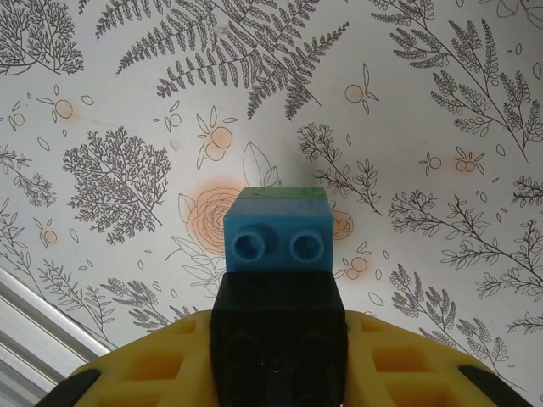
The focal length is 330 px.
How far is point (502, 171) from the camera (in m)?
0.16
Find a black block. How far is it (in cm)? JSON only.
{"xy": [277, 326], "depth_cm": 7.4}
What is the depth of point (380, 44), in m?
0.15
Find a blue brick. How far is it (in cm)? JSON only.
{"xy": [272, 235], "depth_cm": 9.1}
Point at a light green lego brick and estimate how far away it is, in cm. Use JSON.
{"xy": [317, 192], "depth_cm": 12.5}
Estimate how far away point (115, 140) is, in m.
0.17
